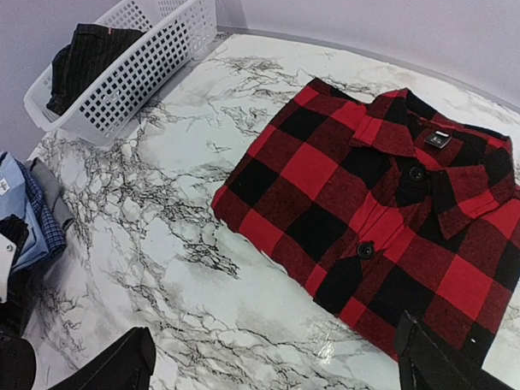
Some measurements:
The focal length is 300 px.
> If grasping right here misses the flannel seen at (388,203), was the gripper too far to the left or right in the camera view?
left
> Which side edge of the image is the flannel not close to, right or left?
left
